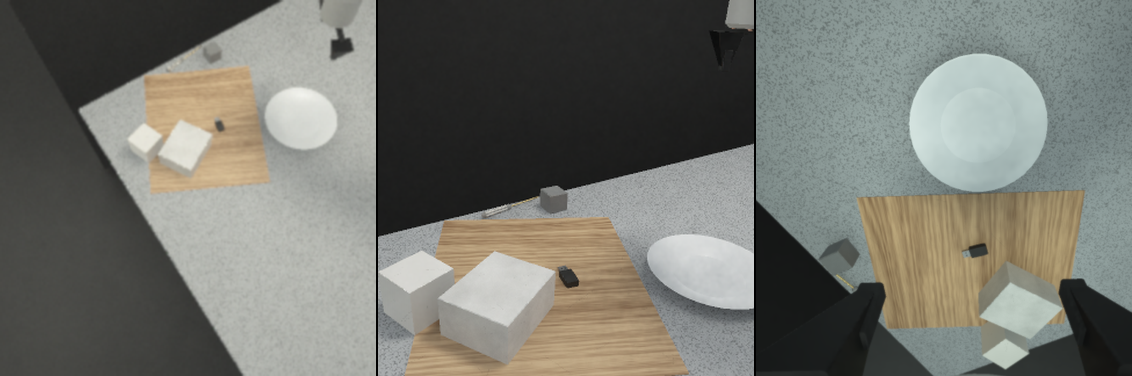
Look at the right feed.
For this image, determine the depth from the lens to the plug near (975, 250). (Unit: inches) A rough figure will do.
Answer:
17
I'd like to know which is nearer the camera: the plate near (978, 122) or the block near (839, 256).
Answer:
plate
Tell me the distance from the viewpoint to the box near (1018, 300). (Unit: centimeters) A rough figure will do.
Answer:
41
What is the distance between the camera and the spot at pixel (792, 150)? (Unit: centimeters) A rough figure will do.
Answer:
39
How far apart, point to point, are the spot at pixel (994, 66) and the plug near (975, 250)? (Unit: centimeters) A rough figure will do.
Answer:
26
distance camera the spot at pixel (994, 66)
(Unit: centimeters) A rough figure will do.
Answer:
31
